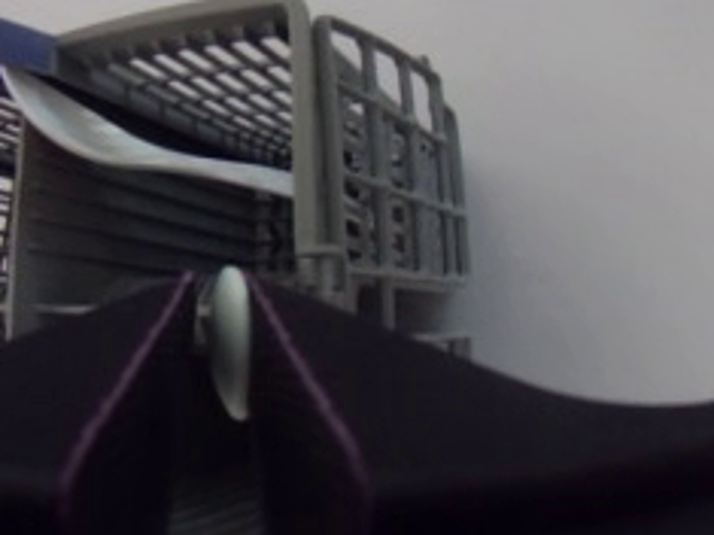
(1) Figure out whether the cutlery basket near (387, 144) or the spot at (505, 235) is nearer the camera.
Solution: the cutlery basket near (387, 144)
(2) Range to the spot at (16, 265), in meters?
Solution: 0.139 m
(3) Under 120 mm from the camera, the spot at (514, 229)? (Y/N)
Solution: N
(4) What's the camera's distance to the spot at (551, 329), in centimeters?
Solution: 21.3 cm
